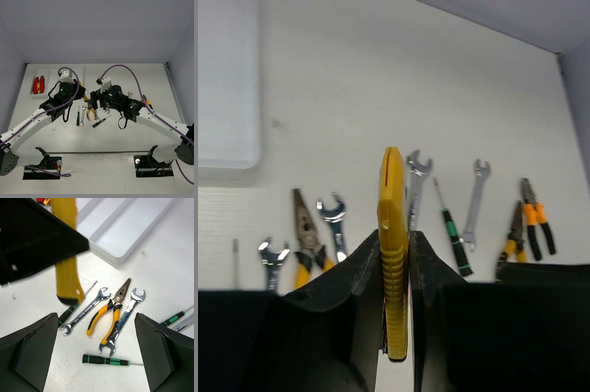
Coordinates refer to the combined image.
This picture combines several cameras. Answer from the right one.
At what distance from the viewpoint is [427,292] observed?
7.7cm

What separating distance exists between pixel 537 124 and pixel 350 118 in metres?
0.39

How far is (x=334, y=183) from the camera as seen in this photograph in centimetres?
38.6

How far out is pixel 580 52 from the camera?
0.72 m

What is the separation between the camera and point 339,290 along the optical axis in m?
0.08

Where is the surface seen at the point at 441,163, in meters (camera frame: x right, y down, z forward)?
(0.070, -0.048, 0.473)

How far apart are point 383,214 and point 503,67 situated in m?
0.61

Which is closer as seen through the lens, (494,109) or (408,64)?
(408,64)

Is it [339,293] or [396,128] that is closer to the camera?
[339,293]

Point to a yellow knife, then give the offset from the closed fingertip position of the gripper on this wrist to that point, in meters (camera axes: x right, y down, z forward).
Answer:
(391, 183), offset (-0.002, -0.023, -0.045)

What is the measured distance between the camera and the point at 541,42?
2.278 feet

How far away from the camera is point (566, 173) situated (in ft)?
2.05

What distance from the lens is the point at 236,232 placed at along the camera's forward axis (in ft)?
1.06

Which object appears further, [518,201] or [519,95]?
[519,95]

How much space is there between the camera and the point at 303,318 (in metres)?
0.04

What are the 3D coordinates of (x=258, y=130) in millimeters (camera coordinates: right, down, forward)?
(-150, -73, 360)

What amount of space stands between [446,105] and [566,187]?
30.3 centimetres

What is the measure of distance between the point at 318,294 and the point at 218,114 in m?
0.33
